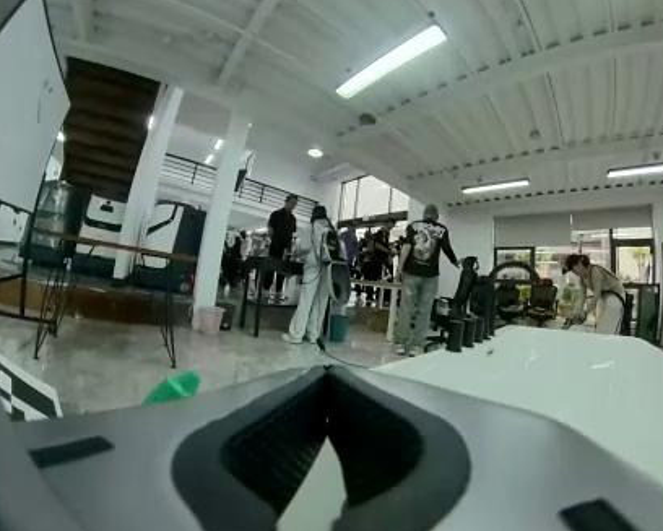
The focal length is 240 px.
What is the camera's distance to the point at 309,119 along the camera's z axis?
10.310 ft

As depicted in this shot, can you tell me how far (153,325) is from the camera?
2.113 m

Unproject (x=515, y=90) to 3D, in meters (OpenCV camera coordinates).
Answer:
(2.020, -1.848, 1.915)

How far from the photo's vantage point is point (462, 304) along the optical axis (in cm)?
266.7

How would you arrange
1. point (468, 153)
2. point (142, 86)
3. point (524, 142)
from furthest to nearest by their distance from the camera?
point (468, 153)
point (524, 142)
point (142, 86)

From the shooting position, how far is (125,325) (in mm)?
1889

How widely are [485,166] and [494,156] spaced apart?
311 mm

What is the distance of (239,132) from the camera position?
101.82 inches

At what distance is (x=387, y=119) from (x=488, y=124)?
1.356 meters

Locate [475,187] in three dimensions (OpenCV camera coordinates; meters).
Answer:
(2.582, -1.358, 3.917)

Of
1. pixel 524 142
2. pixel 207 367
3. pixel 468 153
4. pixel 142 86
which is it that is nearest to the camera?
pixel 207 367

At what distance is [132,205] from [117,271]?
73.6 centimetres

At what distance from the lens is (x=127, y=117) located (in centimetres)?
237.4

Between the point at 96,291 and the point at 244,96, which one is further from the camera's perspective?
the point at 244,96

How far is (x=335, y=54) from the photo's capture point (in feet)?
6.408

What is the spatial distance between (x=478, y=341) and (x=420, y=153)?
3.578 metres

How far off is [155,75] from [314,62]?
1.835m

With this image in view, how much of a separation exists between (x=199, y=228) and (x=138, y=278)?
934 millimetres

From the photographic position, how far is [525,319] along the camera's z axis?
4.109 m

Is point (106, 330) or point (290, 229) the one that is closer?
point (106, 330)

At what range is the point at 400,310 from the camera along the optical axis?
269.7cm

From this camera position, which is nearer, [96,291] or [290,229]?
[96,291]

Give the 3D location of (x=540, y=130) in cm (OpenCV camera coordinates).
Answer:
(278.2, -171.8, 240.2)
